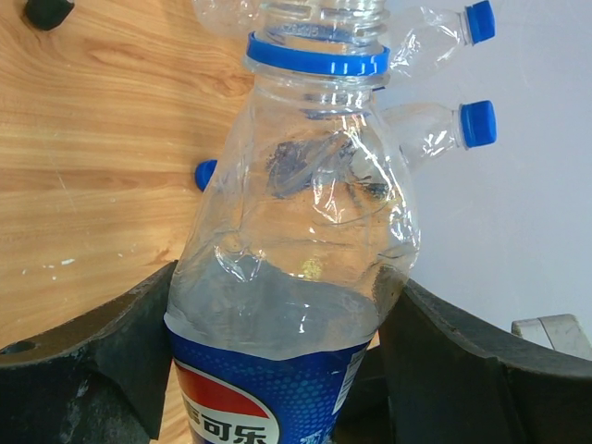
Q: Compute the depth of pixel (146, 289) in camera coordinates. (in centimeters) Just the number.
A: 11.2
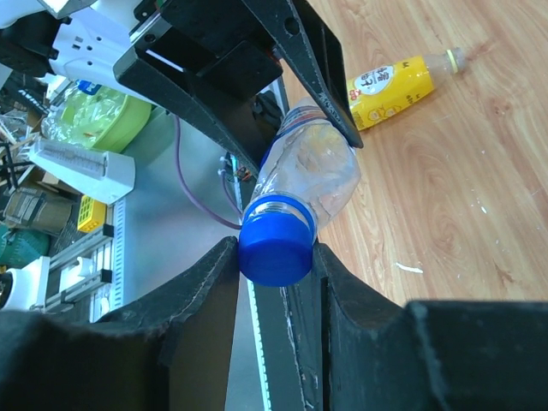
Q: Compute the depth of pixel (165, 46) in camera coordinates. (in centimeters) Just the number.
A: 20.8
